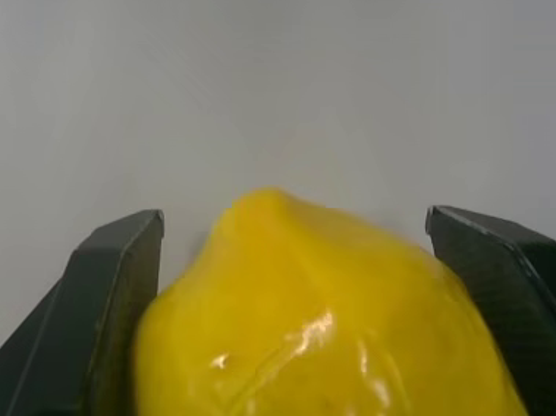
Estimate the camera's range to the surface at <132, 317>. The camera is 0.072 meters from the surface at <132, 317>.
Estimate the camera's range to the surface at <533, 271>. The camera is 0.072 meters from the surface at <533, 271>.
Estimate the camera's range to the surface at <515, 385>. The camera is 0.073 meters from the surface at <515, 385>.
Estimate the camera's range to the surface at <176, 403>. The camera is 0.063 meters from the surface at <176, 403>.
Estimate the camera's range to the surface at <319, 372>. The camera is 0.062 meters from the surface at <319, 372>.
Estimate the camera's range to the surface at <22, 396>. The camera is 0.056 meters from the surface at <22, 396>.
